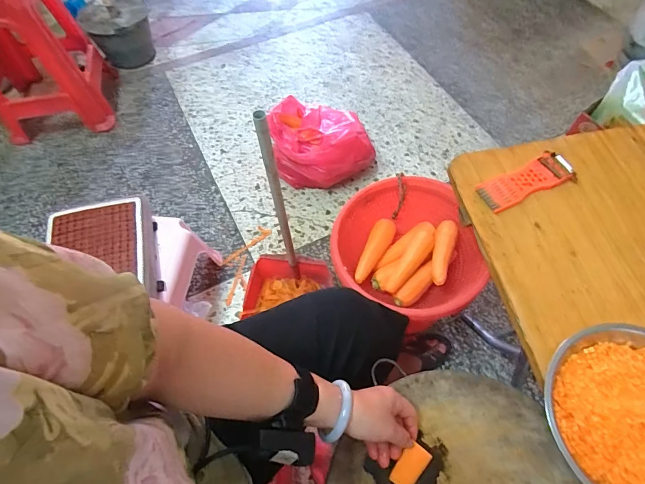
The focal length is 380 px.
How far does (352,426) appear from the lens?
1.437 feet

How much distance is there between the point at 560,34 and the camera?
1.89 m

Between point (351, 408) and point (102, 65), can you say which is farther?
point (102, 65)

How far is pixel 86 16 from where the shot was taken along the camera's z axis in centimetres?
164.4

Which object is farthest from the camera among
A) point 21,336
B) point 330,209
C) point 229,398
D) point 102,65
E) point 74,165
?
point 102,65

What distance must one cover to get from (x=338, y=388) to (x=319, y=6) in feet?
6.88

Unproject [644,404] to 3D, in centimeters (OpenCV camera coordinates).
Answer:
(36.2, 18.3, 40.6)

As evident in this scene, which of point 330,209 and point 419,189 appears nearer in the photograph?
point 419,189

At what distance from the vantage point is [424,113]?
5.212 ft

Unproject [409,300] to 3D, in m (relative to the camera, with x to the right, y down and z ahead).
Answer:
(0.194, 0.133, 0.829)

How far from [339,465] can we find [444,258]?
1.675 feet

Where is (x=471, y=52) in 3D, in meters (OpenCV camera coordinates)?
(0.730, -0.917, 1.886)

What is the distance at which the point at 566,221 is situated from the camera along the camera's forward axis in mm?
607

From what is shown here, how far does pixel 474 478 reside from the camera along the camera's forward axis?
19.09 inches

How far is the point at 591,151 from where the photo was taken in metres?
0.67

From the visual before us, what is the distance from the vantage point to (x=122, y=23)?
63.84 inches

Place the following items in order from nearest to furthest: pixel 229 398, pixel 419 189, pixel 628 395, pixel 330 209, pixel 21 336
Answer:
pixel 21 336, pixel 229 398, pixel 628 395, pixel 419 189, pixel 330 209

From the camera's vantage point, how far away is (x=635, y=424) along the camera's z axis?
1.317 ft

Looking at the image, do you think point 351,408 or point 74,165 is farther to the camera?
point 74,165

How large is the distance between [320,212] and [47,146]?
110.8 cm

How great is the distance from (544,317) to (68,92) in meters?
1.69

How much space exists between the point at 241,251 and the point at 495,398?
3.043ft

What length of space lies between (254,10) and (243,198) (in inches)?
47.46
